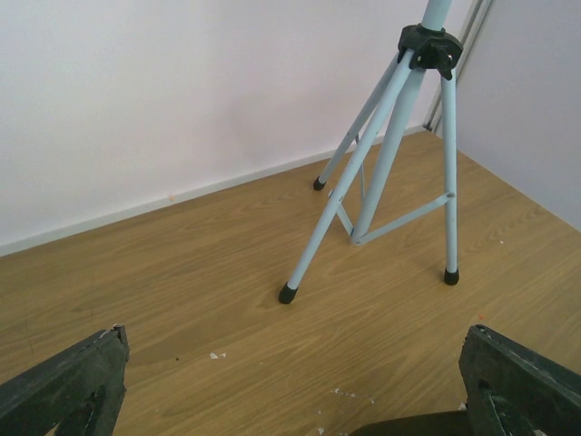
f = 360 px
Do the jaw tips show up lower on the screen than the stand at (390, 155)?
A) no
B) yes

B

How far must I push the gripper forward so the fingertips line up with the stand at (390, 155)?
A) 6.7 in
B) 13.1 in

B

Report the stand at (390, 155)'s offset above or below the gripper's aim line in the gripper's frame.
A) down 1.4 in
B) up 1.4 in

A

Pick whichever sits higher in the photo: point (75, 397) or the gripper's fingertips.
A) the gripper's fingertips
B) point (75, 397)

A

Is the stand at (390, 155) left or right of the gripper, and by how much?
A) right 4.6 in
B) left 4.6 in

A

